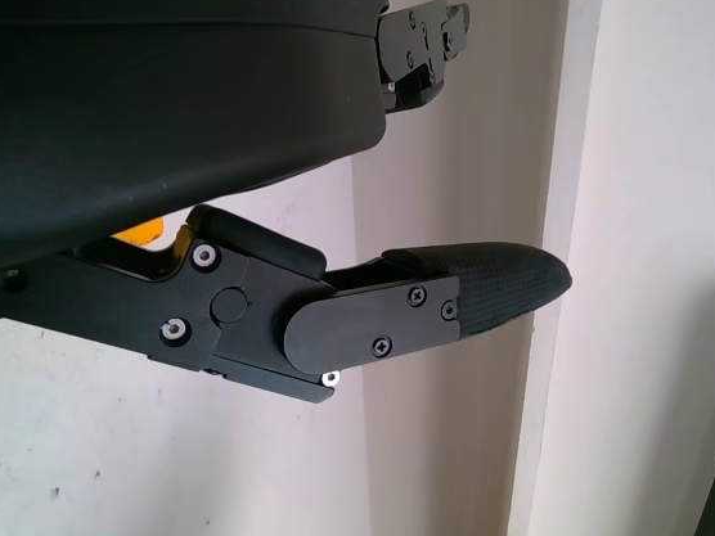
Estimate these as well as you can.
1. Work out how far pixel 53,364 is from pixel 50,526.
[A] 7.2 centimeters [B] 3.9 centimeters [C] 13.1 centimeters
A
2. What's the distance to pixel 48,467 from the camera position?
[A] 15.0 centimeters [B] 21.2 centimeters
B
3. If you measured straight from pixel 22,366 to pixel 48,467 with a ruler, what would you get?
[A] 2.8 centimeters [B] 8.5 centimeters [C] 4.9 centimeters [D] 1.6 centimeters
C
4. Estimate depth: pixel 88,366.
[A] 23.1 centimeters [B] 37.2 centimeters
A
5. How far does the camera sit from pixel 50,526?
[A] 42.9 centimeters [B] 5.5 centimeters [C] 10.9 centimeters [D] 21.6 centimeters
D
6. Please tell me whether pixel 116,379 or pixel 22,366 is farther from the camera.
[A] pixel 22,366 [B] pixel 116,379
B
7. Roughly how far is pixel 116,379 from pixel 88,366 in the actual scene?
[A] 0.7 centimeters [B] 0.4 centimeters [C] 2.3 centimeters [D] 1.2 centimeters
C
